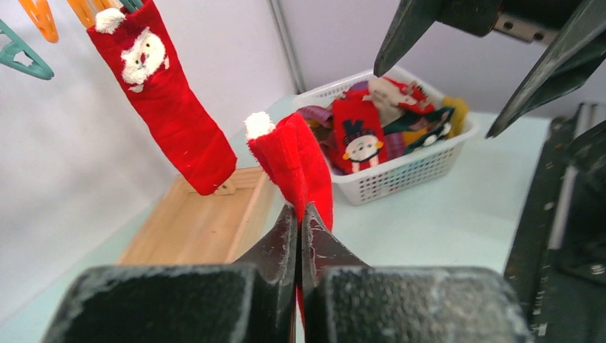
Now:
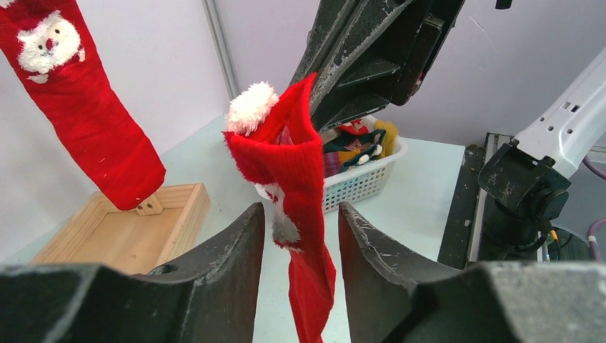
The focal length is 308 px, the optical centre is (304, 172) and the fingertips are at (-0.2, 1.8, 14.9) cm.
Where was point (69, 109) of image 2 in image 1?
[159, 111]
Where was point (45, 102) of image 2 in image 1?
[141, 107]
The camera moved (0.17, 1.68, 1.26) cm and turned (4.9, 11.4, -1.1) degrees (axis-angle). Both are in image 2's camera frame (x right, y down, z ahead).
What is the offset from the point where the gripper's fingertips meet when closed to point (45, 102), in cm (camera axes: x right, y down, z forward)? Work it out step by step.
In image 1: (141, 107)
Lens distortion: small
With the camera's turn undone = (141, 107) rotated by (-4.9, -11.4, 1.1) degrees = (57, 123)
Shift in y = 123 - 102 = 21 px
Pixels from centre = 123 - 172 = -49 px
Depth = (focal length * move down - pixels from centre * move ahead) / shift = (308 * 1.68 - (-49) * 1.26) / 21 = (517.44 - (-61.74)) / 21 = 579.18 / 21 = 27.6 cm
Right of the camera ~ -23.5 cm
Down from the camera ~ -6.4 cm
From the fingertips = (right, down, depth) - fingertips = (-23.5, -6.4, 27.6) - (-0.2, 1.8, 14.9) = (-23.3, -8.2, 12.7) cm
Between the fingers? no
